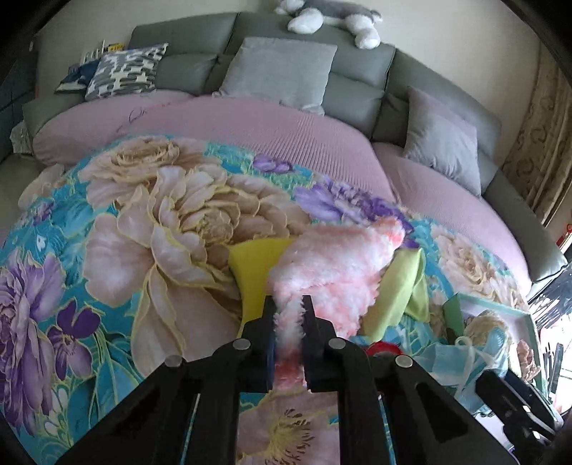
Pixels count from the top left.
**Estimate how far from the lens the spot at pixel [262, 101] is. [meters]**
0.623 m

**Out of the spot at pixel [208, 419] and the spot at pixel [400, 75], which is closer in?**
the spot at pixel [208, 419]

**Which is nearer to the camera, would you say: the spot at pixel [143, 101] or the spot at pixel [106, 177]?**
the spot at pixel [106, 177]

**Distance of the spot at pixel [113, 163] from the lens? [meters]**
0.253 m

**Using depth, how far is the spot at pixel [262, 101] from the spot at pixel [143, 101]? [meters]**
0.457 m

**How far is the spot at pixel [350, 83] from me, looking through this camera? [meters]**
0.717 m

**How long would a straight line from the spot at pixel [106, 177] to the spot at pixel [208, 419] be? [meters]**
0.334 m

